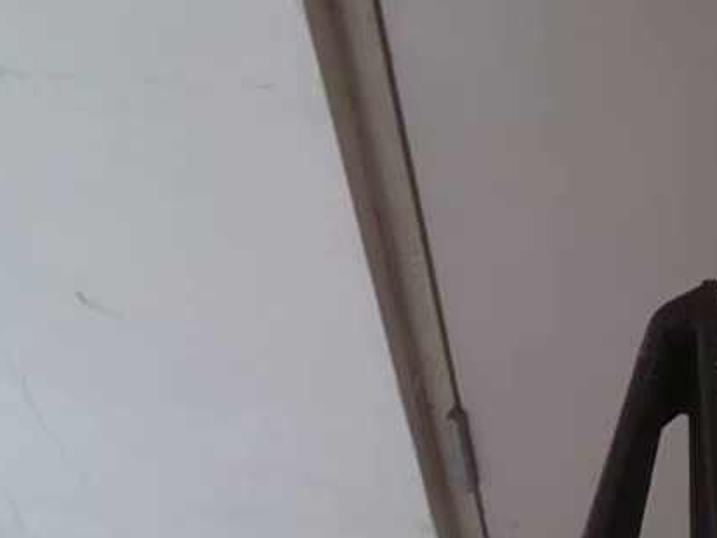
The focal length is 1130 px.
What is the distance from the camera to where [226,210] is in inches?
31.26

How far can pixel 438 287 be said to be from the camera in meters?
0.827

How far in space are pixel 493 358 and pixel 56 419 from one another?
385 millimetres

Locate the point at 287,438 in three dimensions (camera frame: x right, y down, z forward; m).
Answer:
(-0.054, 0.137, 0.950)

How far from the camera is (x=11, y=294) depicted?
3.016ft

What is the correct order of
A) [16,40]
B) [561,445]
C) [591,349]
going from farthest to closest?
[561,445], [591,349], [16,40]

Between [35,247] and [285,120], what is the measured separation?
0.794ft

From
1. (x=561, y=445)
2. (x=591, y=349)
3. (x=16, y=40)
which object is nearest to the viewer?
(x=16, y=40)

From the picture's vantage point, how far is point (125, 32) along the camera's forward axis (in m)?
0.720

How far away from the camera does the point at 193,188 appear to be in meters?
0.788

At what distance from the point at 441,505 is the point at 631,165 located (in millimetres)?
401

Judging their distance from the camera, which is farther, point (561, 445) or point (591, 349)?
point (561, 445)

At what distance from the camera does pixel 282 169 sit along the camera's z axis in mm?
756

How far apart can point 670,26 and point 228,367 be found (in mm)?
442

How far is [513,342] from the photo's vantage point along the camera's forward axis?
0.845m

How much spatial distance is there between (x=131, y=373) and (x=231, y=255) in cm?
18.0

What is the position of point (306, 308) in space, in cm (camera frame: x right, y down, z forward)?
(-3.3, 2.8, 83.7)

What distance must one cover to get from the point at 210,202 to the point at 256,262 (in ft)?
0.178

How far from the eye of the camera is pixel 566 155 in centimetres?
71.4

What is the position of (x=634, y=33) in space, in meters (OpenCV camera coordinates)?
(0.157, -0.135, 0.643)

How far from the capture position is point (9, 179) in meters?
0.833

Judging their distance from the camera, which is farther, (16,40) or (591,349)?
(591,349)
